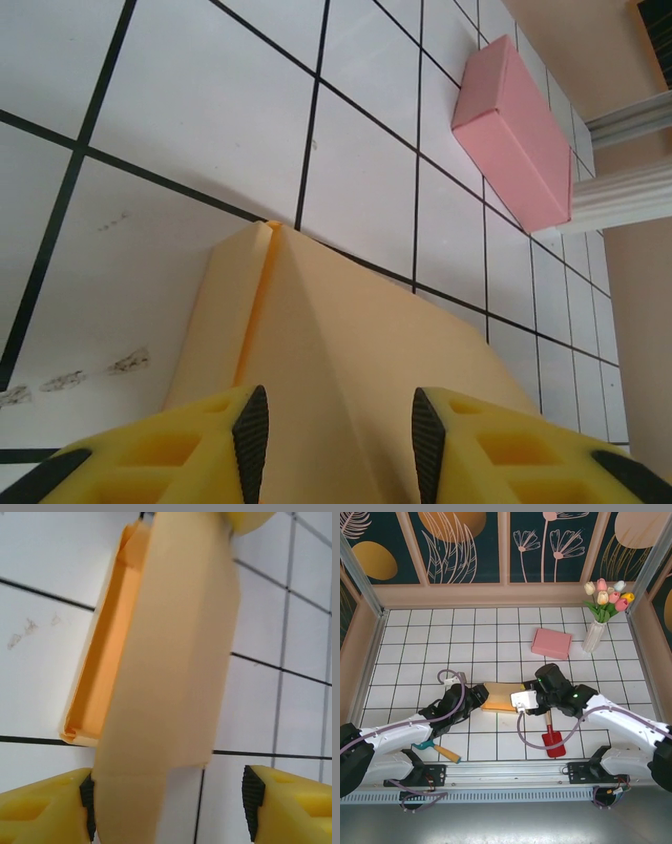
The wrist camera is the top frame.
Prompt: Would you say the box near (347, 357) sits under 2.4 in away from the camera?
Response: No.

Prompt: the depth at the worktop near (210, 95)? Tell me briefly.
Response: Close to 7.5 in.

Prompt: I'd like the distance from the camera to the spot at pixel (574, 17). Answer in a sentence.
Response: It's about 21.8 in away.

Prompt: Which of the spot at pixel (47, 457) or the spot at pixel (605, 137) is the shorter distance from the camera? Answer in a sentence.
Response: It looks like the spot at pixel (47, 457) is nearer.

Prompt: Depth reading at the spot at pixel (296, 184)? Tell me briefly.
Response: Maybe 8.5 in.

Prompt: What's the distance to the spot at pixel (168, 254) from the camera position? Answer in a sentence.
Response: It's roughly 6.4 in from the lens.

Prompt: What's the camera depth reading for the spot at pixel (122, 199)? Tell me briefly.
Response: About 6.1 in.

